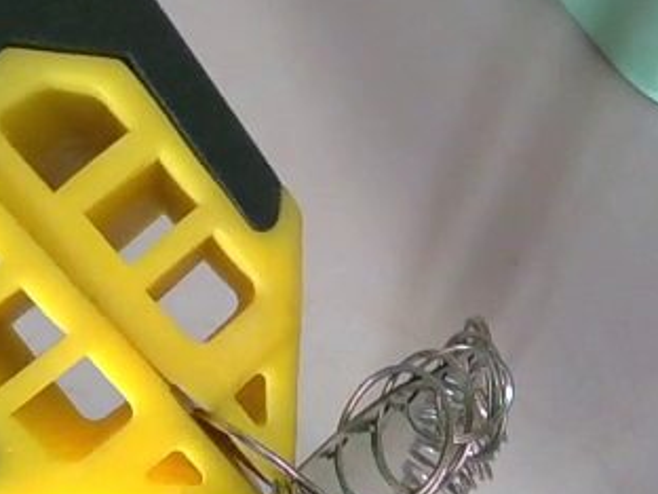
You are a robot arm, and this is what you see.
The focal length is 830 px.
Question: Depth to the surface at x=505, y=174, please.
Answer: About 13.1in

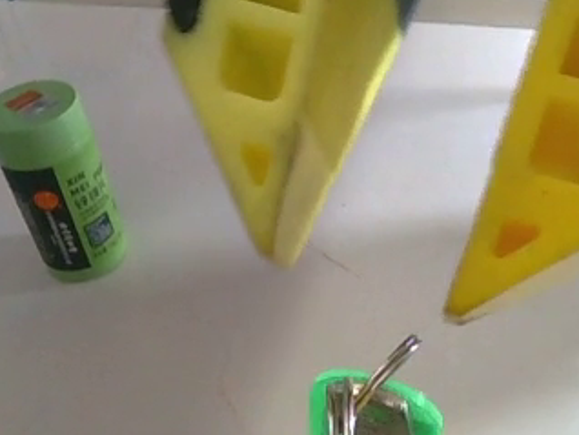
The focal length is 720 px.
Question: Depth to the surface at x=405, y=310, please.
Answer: About 15.2in

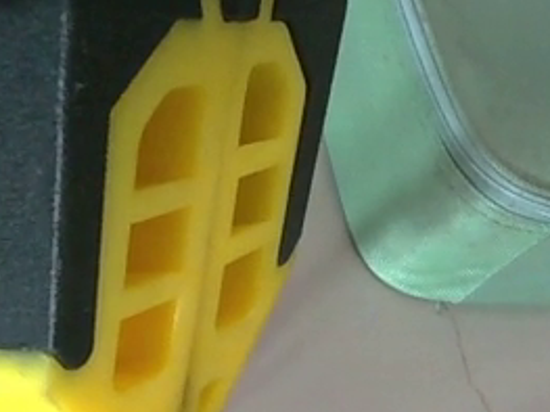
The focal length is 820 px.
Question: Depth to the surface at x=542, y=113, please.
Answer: About 14.4in

